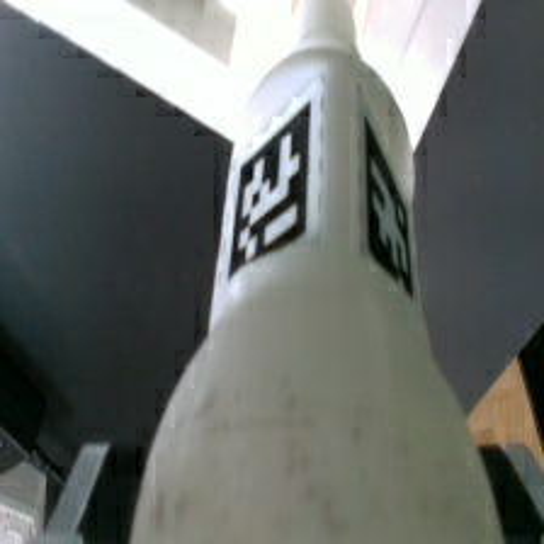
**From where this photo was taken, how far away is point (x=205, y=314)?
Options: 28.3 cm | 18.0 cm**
28.3 cm

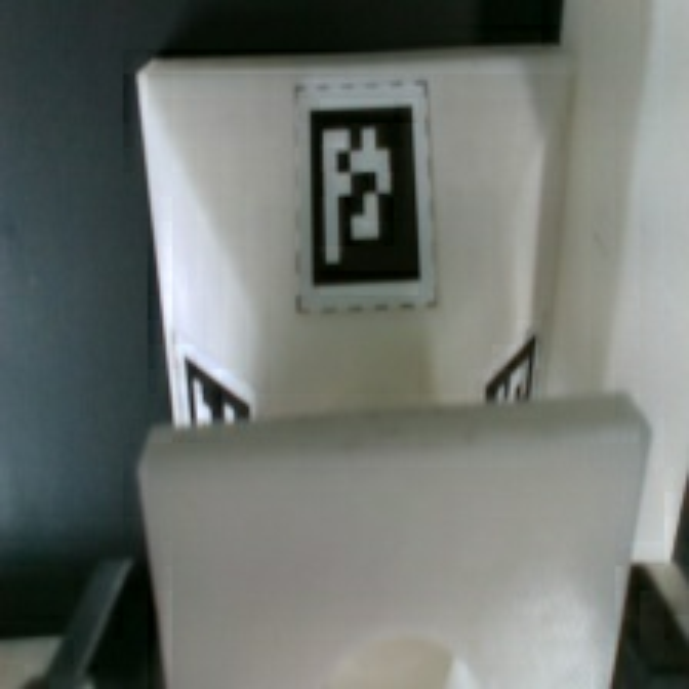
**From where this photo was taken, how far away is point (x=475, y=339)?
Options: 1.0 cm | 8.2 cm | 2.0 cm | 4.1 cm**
8.2 cm

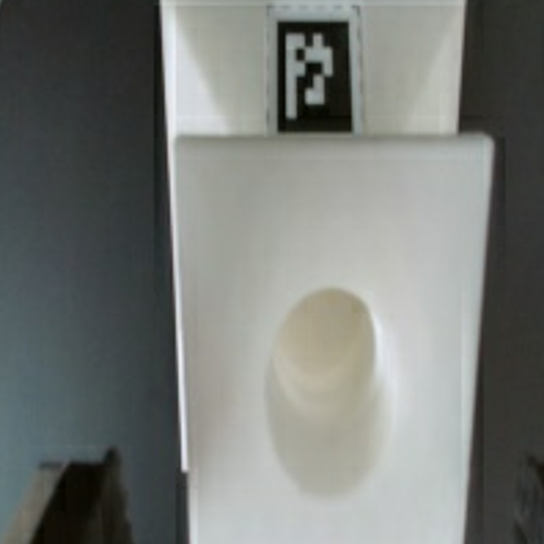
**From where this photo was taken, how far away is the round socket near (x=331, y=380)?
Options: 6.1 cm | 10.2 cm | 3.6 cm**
10.2 cm

